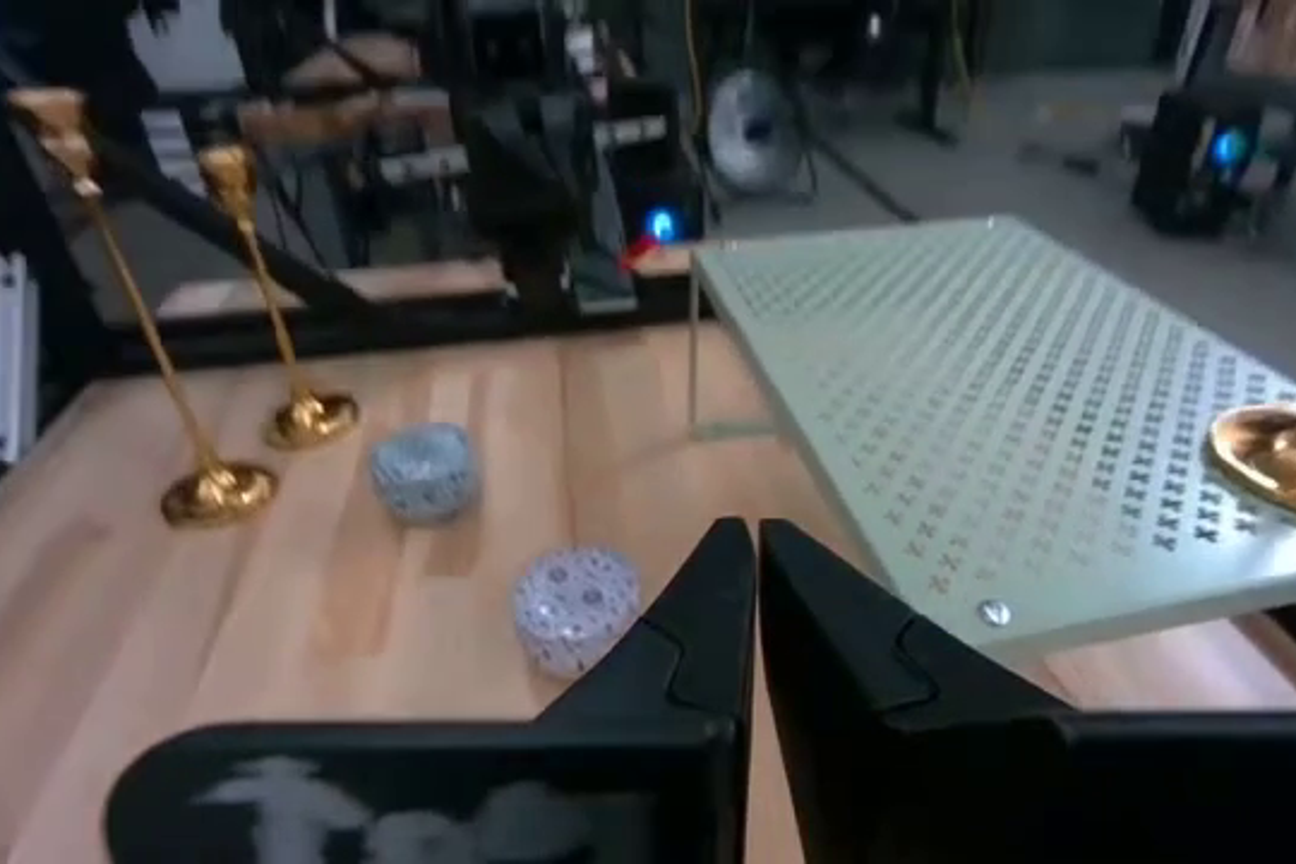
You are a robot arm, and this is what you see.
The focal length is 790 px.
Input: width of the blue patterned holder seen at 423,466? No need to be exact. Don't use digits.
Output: six centimetres
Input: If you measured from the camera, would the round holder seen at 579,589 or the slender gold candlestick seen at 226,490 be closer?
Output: the round holder
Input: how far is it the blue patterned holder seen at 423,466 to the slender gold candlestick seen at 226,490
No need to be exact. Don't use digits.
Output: fourteen centimetres
